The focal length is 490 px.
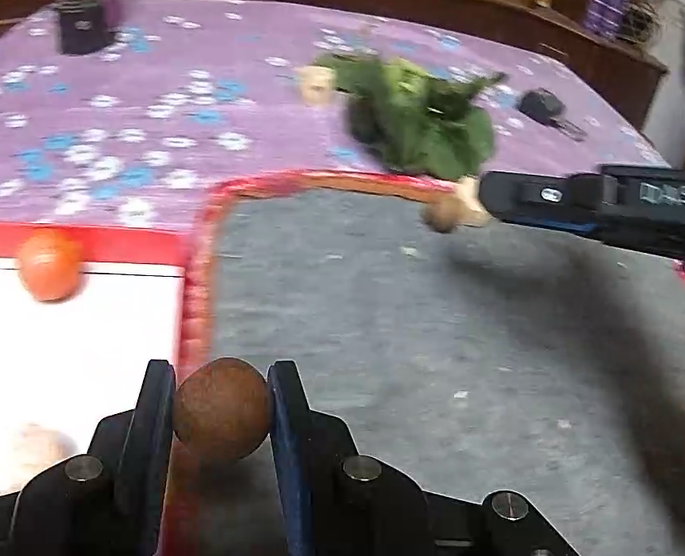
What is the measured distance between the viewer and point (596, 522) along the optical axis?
19.0cm

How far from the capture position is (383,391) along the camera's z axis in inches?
8.66

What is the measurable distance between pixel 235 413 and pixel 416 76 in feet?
1.35

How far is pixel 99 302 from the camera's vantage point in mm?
221

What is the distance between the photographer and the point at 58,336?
200 mm

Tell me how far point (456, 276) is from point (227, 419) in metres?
0.21

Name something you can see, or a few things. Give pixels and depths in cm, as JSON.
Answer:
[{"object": "grey mat", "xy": [464, 362], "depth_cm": 24.3}, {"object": "purple cloth", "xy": [105, 137], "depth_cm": 33.4}, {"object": "small black box", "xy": [81, 27], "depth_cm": 42.9}, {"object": "brown round fruit", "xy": [222, 412], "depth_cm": 10.5}]

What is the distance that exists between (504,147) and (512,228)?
0.14 m

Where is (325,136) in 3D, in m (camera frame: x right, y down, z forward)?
(-0.011, -0.114, 0.389)

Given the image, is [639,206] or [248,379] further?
[639,206]

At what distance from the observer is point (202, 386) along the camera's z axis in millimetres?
108

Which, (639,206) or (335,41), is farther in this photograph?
(335,41)

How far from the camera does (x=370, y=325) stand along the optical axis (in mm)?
246

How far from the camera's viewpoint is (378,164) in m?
0.37

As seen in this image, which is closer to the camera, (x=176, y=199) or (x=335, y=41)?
(x=176, y=199)

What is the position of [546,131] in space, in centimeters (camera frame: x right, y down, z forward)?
(24.1, -15.9, 51.2)

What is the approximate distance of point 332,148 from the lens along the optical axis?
1.236 ft

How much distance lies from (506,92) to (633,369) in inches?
16.56
